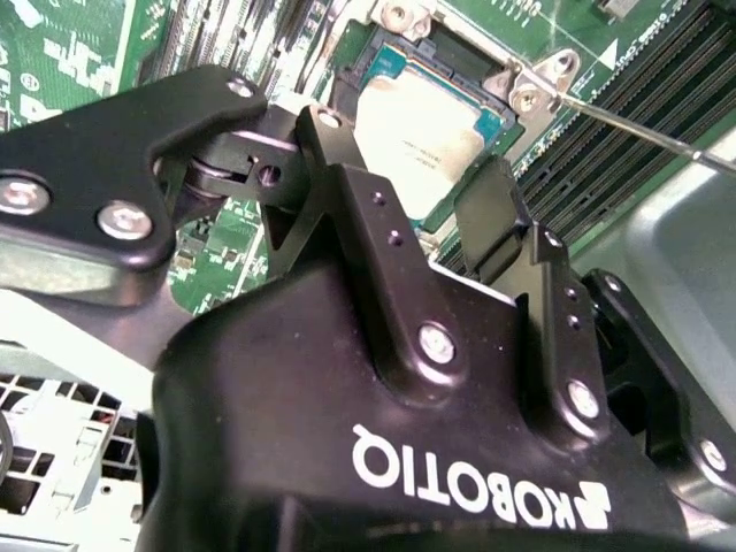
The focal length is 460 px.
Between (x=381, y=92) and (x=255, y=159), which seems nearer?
(x=255, y=159)

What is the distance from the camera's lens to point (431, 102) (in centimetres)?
13.5

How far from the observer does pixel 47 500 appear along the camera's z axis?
0.209m

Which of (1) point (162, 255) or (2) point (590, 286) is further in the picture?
(2) point (590, 286)

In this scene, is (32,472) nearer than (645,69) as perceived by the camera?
No

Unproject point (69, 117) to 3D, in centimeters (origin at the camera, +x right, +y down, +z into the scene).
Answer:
(-4.3, -2.3, 6.6)

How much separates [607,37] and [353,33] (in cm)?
7.2

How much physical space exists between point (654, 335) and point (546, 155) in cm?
7.7

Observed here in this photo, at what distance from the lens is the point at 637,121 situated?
14.5cm

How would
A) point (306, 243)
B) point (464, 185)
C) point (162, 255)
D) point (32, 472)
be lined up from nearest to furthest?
1. point (162, 255)
2. point (306, 243)
3. point (464, 185)
4. point (32, 472)

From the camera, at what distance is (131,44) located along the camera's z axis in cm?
10.4

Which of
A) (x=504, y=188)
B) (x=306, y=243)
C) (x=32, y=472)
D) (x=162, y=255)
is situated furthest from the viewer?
(x=32, y=472)

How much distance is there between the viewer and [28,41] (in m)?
0.131

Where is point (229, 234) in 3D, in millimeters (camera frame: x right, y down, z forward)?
(-55, -16, 182)

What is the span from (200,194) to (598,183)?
13.5 centimetres

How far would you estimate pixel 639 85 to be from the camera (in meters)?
0.137

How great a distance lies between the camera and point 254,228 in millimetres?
180

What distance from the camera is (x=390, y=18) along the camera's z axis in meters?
0.121

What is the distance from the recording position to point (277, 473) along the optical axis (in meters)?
0.046

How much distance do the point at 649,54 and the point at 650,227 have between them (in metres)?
0.062

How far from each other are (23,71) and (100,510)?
158 millimetres

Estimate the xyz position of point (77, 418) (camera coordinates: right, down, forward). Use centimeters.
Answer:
(-15.0, 7.4, 23.5)
